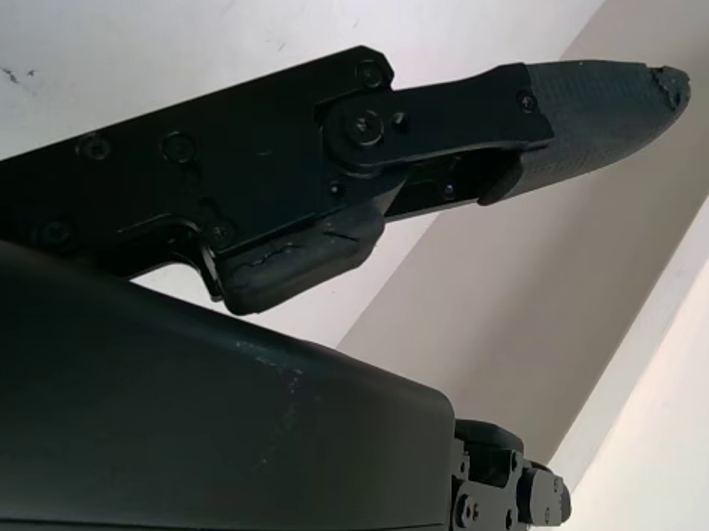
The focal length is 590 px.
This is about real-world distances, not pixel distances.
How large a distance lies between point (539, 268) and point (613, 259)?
111 millimetres

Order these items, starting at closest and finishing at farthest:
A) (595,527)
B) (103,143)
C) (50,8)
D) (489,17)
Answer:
(103,143) → (50,8) → (489,17) → (595,527)

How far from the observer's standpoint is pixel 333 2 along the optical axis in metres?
0.353

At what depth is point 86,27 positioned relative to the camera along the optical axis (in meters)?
0.248

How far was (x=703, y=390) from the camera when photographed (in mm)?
742

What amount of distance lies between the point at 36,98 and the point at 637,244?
820mm

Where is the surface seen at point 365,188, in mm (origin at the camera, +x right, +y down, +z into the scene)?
(2, -11, 81)

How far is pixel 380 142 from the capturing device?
3.15 inches

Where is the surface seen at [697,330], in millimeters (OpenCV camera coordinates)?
(469, 89, 770)

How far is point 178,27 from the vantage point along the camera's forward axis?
0.281 m

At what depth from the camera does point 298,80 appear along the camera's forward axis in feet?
0.262

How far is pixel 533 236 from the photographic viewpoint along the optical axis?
0.877 meters

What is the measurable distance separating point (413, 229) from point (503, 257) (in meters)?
0.227

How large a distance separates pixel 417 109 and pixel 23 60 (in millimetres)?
214

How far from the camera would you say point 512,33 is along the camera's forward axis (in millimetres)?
575

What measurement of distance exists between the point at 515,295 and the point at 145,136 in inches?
32.71

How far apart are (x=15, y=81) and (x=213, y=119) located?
0.205m

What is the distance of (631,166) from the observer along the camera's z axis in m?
0.891

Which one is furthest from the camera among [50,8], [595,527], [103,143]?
[595,527]

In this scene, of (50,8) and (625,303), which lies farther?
(625,303)

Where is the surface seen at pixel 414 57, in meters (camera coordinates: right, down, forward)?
(0.048, -0.164, 0.459)

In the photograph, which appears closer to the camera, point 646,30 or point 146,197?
point 146,197

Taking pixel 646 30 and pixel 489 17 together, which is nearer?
pixel 489 17
